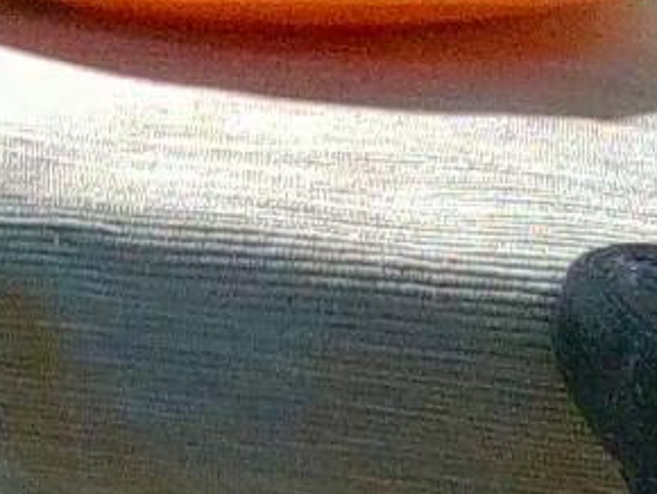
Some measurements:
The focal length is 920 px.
If you measured straight from the surface at (372, 372) to the surface at (263, 168) with a ruler, what would you get? Use a full sentence. The 3D distance between the surface at (372, 372) and the surface at (263, 168) comes to 3.3 centimeters.
If you measured straight from the surface at (592, 447) to the surface at (220, 171) with a ruler, what would you get? Use a full sentence. The 3D distance between the surface at (592, 447) and the surface at (220, 171) comes to 5.7 centimeters.
If you measured straight from the surface at (408, 182) to the surface at (82, 55) with a ruler, what would you get? Use a full sentence. The 3D distance between the surface at (408, 182) and the surface at (82, 55) comes to 7.2 centimeters.
How much distance separates the camera from the surface at (372, 372)? Use a full sentence. From where the picture was taken, the surface at (372, 372) is about 11.2 centimeters away.
Could you estimate how far the surface at (592, 447) is from the camera? Use a full sentence. The camera sees the surface at (592, 447) at a depth of 11.3 centimeters.
Is it the case that the surface at (82, 55) lies farther from the camera than the surface at (220, 171)? True or false? True
